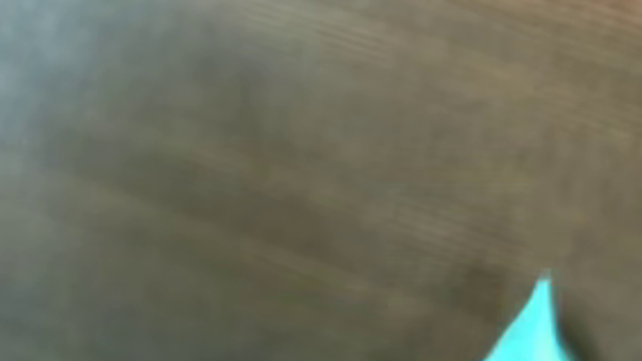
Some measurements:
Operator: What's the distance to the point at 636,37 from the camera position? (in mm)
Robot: About 185 mm.
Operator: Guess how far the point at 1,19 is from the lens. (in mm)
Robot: The camera is 219 mm from the point at 1,19.
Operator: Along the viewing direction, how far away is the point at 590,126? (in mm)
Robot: Looks like 183 mm.
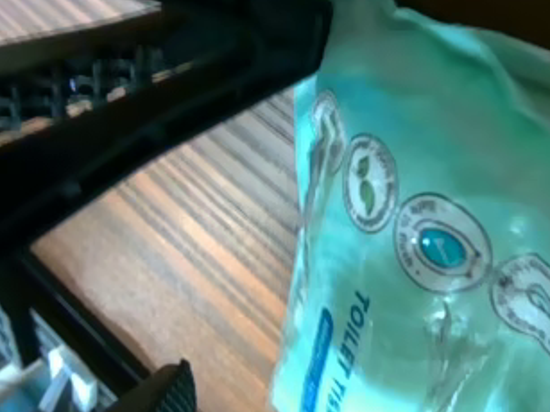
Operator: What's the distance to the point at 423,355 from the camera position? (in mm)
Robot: About 82 mm.
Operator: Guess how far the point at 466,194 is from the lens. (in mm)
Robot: The camera is 71 mm from the point at 466,194.
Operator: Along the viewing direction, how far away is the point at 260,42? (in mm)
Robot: Looks like 90 mm.
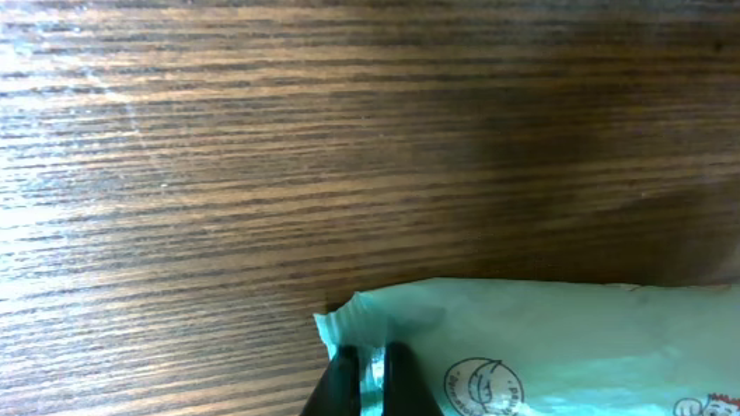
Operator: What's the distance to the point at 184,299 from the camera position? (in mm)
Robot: About 76 mm.
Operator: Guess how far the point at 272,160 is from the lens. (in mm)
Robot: The camera is 65 mm from the point at 272,160.
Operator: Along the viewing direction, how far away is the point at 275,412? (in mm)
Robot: Looks like 102 mm.
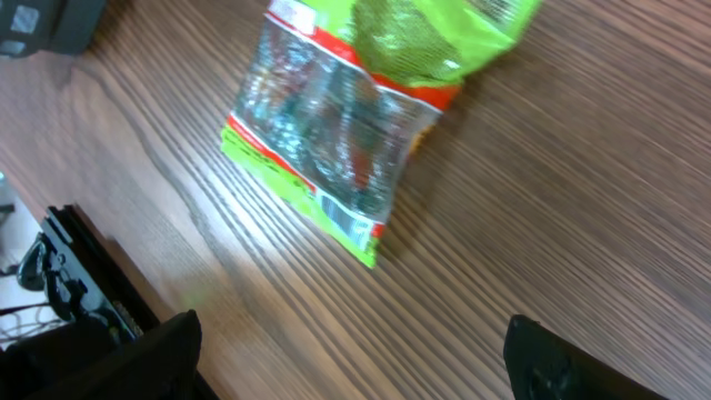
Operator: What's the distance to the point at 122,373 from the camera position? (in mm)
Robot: About 64 mm.
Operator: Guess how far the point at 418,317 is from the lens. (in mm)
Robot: The camera is 212 mm from the point at 418,317.
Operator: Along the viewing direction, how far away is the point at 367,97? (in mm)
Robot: Looks like 178 mm.
